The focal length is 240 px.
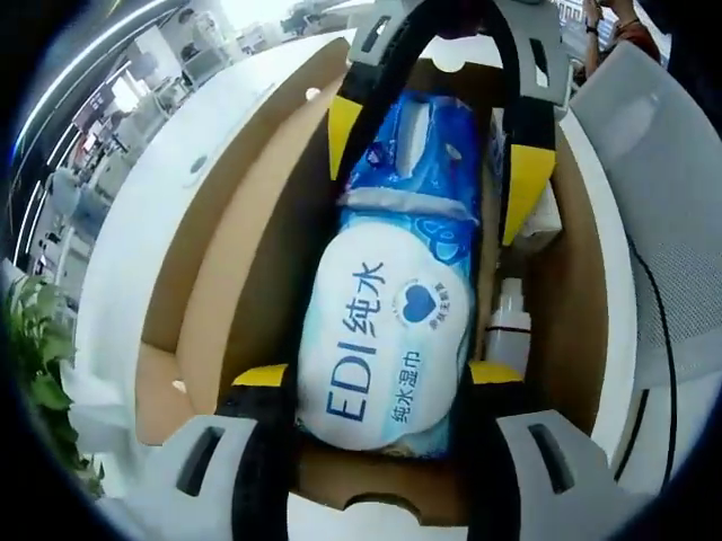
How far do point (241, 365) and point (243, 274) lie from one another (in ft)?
0.13

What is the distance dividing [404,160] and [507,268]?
0.342ft

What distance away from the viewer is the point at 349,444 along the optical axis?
0.08 m

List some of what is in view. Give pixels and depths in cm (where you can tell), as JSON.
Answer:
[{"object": "grey chair", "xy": [667, 168]}, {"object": "blue soft wipes pack", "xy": [388, 338], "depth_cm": 9.7}, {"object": "small white carton", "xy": [543, 221], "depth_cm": 10.4}, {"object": "open cardboard shoe box", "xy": [221, 265]}, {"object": "white bottle", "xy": [510, 327], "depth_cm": 11.9}]

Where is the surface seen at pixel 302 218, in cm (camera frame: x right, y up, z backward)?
(-3.6, 2.4, -12.3)

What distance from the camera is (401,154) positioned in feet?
0.46

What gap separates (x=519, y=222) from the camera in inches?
3.48

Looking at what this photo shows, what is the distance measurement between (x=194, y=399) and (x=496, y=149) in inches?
10.26

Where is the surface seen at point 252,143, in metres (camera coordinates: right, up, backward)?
(-0.141, 0.140, -0.234)

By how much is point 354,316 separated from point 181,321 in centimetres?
18.7

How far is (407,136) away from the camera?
0.478 feet

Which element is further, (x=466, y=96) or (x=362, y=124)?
(x=466, y=96)

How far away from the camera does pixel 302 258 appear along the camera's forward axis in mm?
127

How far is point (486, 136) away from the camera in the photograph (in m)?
0.18

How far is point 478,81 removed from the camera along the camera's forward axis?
0.492ft

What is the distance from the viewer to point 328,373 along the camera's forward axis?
0.308 ft

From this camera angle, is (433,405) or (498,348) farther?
(498,348)

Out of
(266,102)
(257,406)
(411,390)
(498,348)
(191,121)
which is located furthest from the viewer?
(191,121)
